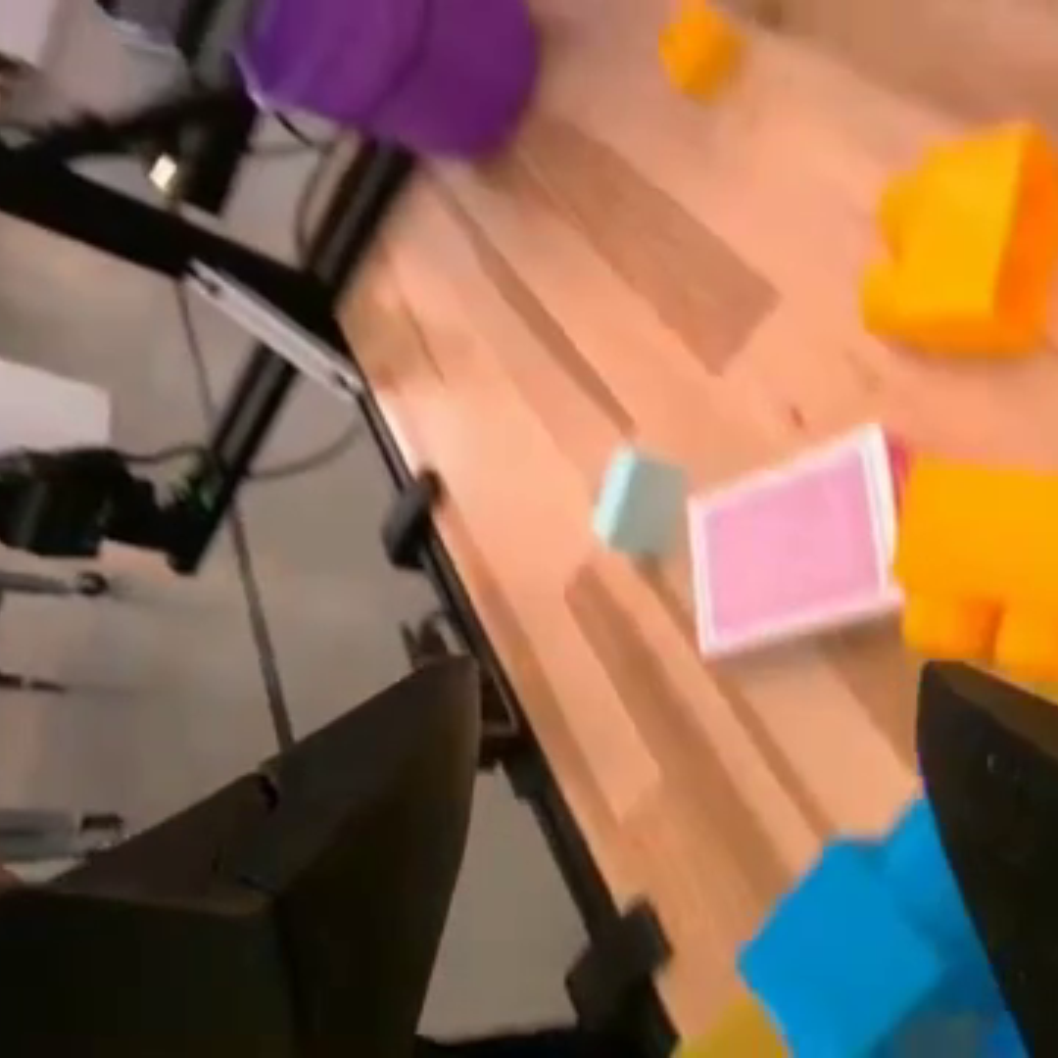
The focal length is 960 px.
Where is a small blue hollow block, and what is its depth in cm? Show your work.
Position in the image: (642, 495)
Edges: (626, 550), (655, 461)
Apparent span = √((655 - 626)² + (550 - 461)²) = 94 px
True span ≈ 4.1 cm
Distance = focal length · true span / apparent span = 960 · 4.1 / 94 = 41.9 cm
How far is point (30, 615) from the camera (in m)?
4.423
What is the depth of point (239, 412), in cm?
81.9
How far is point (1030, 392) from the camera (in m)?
0.316
